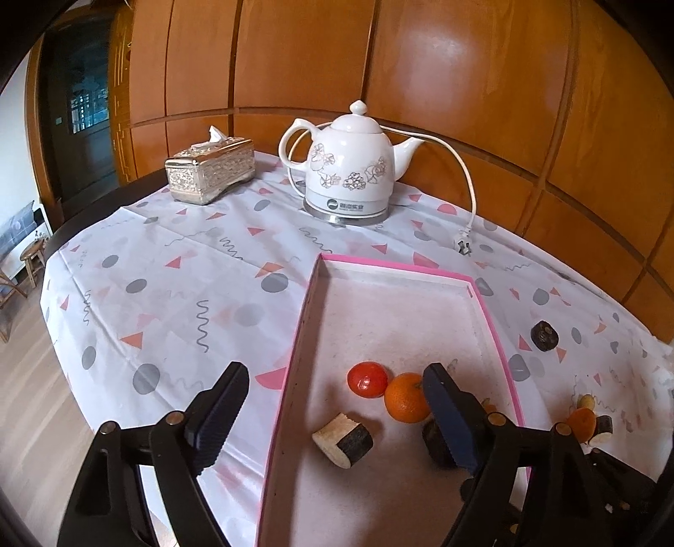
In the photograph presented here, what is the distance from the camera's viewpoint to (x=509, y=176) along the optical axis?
376 millimetres

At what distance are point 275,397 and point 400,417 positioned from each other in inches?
3.75

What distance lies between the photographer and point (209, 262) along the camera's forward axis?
0.299m

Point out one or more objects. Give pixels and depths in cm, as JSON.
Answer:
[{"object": "patterned tablecloth", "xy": [177, 253], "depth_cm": 31.1}]

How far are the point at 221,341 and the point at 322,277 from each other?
0.130m

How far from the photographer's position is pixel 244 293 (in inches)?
10.51

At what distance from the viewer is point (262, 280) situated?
0.284 m

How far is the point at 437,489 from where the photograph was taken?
0.444 ft

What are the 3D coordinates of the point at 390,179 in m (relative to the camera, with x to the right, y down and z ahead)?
(0.089, -0.179, 0.375)

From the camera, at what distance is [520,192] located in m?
0.381

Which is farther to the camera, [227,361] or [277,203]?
[277,203]

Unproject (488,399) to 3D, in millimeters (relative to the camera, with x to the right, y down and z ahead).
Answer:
(141, 98, 191)

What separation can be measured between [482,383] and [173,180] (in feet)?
1.937

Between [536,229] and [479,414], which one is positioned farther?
[536,229]

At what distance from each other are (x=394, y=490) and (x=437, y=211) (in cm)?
44.7

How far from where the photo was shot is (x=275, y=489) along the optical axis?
12.9cm

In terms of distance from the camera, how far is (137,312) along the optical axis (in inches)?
8.85

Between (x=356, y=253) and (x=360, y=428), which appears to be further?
(x=356, y=253)
